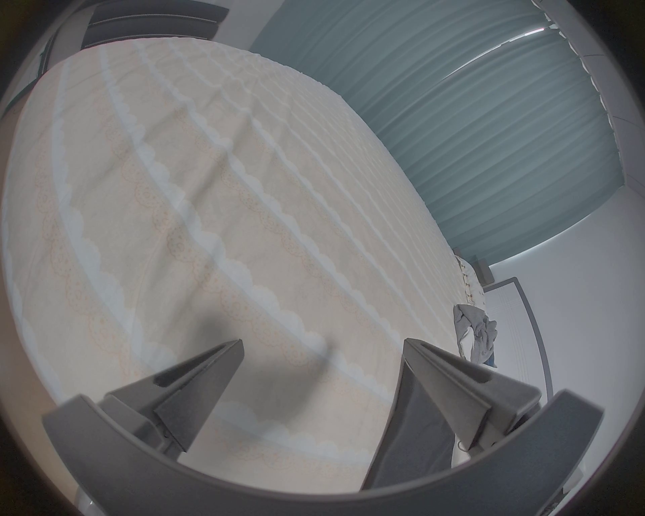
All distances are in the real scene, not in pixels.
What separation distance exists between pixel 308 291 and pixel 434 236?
873 mm

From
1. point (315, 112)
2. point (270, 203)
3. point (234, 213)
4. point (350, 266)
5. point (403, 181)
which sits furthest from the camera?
point (403, 181)

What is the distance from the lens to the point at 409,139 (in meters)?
1.131

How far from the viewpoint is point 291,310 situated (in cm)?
13.9

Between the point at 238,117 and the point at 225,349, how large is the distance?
26.3 cm

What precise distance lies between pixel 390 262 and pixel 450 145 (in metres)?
1.441

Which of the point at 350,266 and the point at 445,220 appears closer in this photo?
the point at 350,266

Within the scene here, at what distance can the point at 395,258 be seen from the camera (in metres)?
0.314

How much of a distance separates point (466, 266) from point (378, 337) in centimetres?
142.1

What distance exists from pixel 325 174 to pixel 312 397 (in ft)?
0.941

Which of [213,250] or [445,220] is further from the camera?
[445,220]

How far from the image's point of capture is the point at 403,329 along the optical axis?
0.245 metres

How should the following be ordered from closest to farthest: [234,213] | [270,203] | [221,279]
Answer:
[221,279] → [234,213] → [270,203]

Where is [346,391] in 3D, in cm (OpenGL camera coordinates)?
(2.4, -12.6, -13.9)

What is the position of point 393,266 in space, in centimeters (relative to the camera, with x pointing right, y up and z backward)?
(12.8, -1.5, -29.6)

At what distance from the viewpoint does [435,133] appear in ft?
3.330

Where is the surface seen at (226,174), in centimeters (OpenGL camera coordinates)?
(-9.2, 8.1, -14.6)

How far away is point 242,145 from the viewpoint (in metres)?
0.170

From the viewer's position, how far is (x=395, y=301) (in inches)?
10.10

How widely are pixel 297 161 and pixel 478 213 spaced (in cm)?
172.5

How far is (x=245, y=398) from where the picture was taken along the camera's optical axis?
88 millimetres

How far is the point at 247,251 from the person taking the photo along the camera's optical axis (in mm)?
134

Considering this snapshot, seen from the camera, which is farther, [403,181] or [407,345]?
[403,181]
